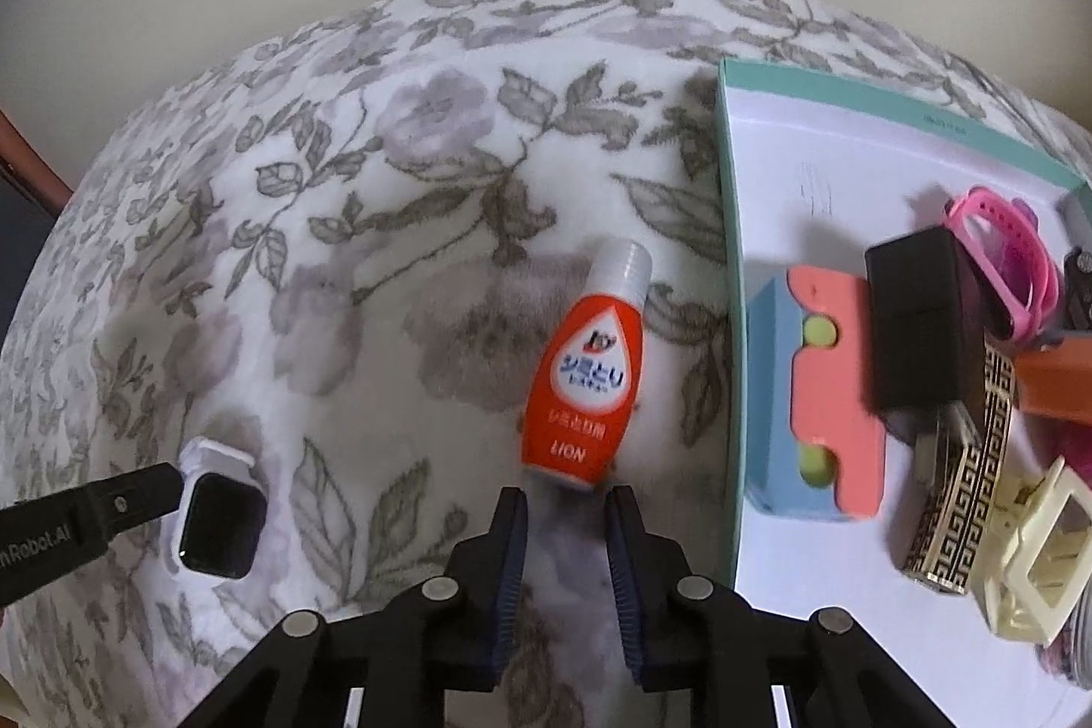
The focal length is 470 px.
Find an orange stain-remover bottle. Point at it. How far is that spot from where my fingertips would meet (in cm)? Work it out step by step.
Where the fingertips would meet: at (566, 506), depth ≈ 12.9 cm
Orange stain-remover bottle: at (584, 387), depth ≈ 11.6 cm
Ahead = object depth − fingertip depth = 11.6 − 12.9 = -1.3 cm
Right of the fingertips ≈ 0.5 cm
Down from the fingertips ≈ -3.4 cm
Distance = √(ahead² + right² + down²) = √((-1.3)² + 0.5² + (-3.4)²) = 3.7 cm
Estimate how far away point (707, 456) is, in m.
0.125
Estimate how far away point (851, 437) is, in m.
0.098
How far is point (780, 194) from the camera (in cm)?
14.7
